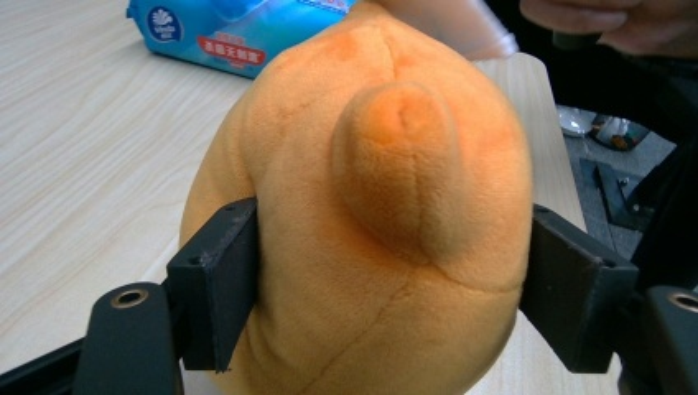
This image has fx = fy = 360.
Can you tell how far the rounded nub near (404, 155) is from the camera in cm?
6.0 cm

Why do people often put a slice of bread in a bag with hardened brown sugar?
To soften the sugar

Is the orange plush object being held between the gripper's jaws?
Yes, the jaws are pressed against both of its sides.

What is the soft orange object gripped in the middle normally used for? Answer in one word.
Play

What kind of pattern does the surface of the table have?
The table has a pale wood-grain pattern.

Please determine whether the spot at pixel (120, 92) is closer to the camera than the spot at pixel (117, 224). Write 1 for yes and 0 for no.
0

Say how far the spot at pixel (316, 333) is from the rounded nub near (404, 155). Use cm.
3.9 cm

